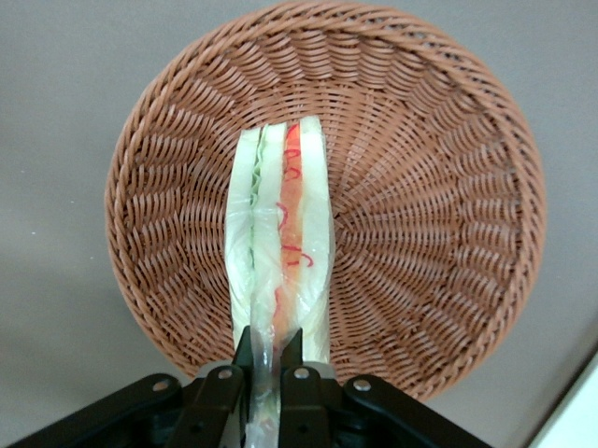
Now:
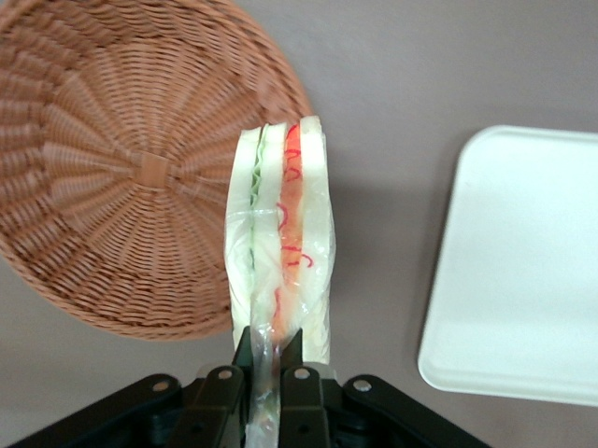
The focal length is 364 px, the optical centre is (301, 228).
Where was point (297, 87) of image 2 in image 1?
[543, 208]
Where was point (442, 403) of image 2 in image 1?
out of view
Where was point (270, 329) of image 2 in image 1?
moved
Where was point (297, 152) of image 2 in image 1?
moved
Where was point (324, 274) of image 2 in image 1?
moved
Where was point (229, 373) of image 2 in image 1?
on the gripper
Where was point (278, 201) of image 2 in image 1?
moved
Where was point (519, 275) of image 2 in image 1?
out of view
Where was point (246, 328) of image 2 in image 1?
on the gripper
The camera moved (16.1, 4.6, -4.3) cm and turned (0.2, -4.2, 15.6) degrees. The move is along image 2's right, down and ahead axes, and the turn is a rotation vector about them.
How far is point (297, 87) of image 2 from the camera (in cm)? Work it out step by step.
Match in image 1: (543, 208)
Lens distortion: small
With the camera's turn undone = (543, 208) rotated by (-0.2, 4.2, -15.6) degrees = (568, 137)
Shift in x = 568 - 297 = 271 px
Pixels from centre = 568 - 301 = 267 px
Depth = (focal length × move right - pixels from centre × move ahead) / shift = (364 × 16.1 - 267 × (-4.3)) / 271 = (5860.4 - (-1148.1)) / 271 = 7008.5 / 271 = 25.9 cm
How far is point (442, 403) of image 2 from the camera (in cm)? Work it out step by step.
Match in image 1: out of view, so can't triangulate
Estimated depth ≈ 39.6 cm
